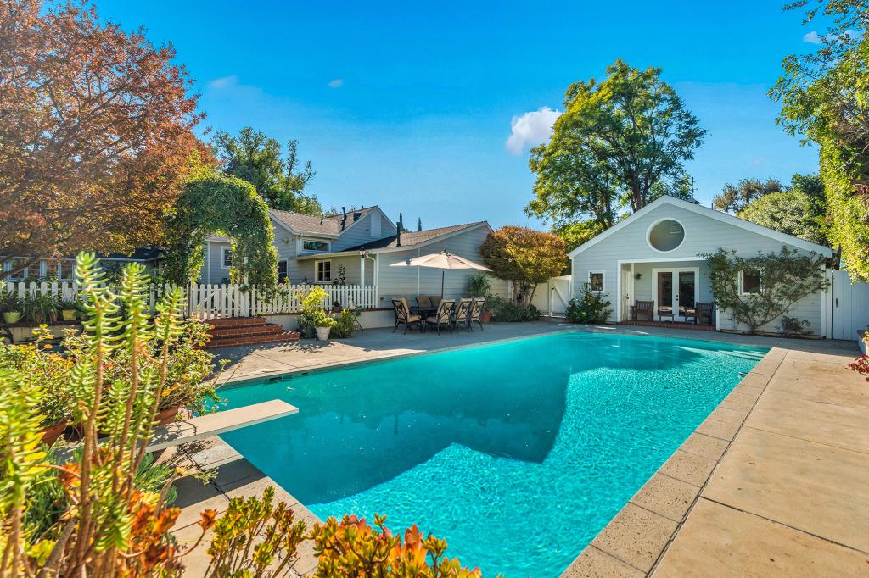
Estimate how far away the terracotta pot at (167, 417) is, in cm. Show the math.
Edge pixels: (155, 418), (178, 411)
Actual size ≈ 23.1 cm
Size in the image = √((178 - 155)² + (418 - 411)²) = 24 px
Focal length ≈ 370 px
Depth = focal length × actual size / size in the image = 370 × 23.1 / 24 = 356.1 cm
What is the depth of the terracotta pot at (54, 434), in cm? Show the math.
Edge pixels: (42, 436), (66, 428)
Actual size ≈ 21.1 cm
Size in the image = √((66 - 42)² + (436 - 428)²) = 25 px
Depth = focal length × actual size / size in the image = 370 × 21.1 / 25 = 312.3 cm
